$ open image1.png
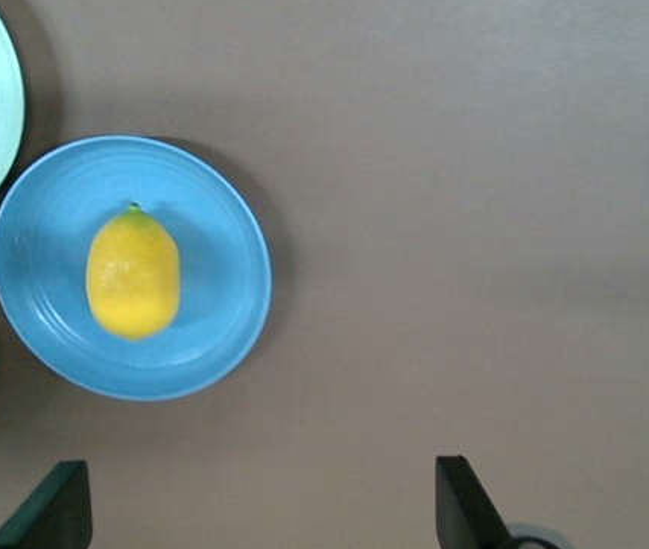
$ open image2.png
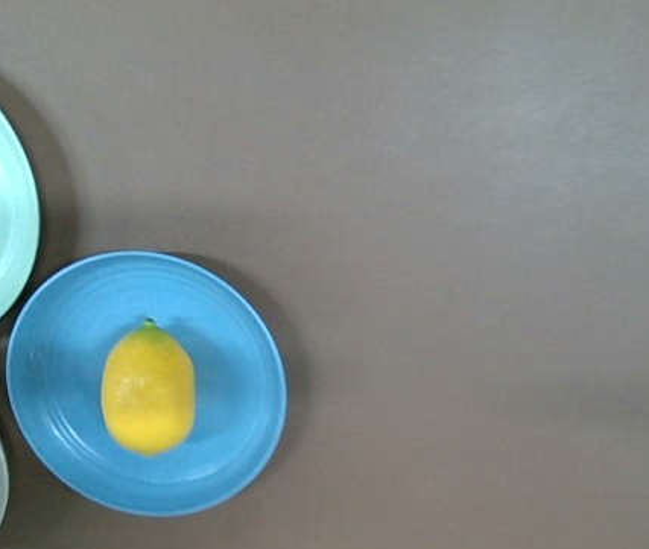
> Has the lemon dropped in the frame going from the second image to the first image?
no
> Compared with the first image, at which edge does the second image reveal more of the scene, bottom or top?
top
